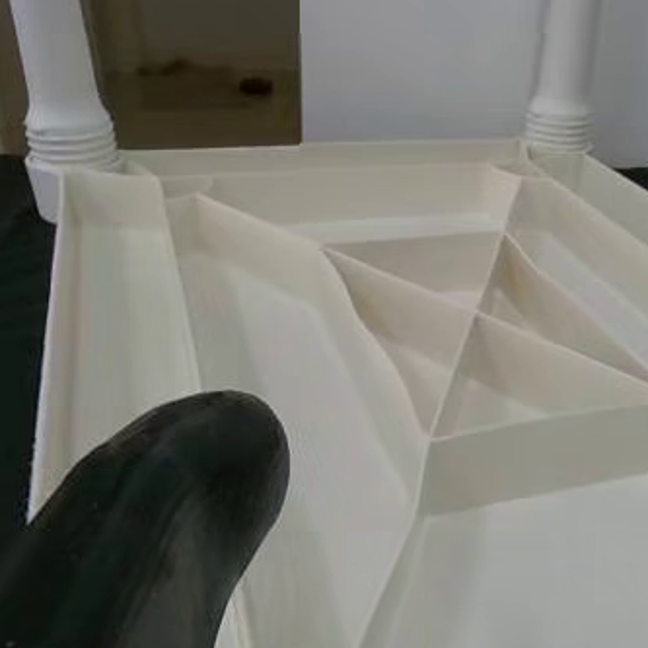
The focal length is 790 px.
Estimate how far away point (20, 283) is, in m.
0.361
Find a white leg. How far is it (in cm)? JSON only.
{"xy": [561, 113], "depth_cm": 51.7}
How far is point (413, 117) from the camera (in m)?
0.578
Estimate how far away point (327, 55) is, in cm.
54.5
